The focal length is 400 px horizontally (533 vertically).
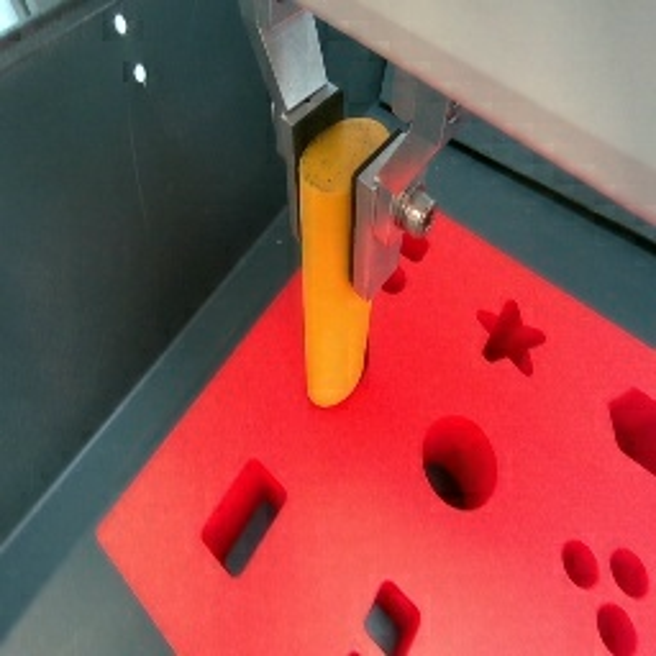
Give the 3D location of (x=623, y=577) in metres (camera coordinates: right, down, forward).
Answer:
(0.132, 0.082, 0.173)

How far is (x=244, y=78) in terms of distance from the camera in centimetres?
27.2

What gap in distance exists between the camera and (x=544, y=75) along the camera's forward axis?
0.064 metres

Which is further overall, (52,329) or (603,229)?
(603,229)

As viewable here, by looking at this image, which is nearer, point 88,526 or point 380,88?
point 88,526

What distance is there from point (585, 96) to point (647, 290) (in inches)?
12.19

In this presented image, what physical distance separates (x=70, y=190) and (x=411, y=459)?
20.0cm

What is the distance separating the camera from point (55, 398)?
22.3 centimetres

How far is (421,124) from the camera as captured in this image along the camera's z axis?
10.6 cm

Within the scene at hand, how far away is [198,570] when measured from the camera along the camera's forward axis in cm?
16.7

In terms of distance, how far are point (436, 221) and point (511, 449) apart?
117 mm

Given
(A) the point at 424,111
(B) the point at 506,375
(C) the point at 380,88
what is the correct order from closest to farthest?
(A) the point at 424,111
(B) the point at 506,375
(C) the point at 380,88

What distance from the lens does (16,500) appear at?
219 mm

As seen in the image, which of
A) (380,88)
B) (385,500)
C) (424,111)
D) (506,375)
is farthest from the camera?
(380,88)

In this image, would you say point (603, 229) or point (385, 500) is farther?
point (603, 229)

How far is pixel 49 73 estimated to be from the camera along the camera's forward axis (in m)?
0.188

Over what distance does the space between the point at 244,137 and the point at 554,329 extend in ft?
0.722

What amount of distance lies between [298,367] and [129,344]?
117mm

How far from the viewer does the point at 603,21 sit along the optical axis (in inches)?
2.25

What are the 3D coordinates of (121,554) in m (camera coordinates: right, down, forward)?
(-0.085, 0.073, 0.170)

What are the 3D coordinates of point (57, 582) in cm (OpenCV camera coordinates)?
(-13.9, 10.2, 21.0)

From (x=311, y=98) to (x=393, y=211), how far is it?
0.040 m

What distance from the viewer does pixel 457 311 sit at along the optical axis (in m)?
0.226
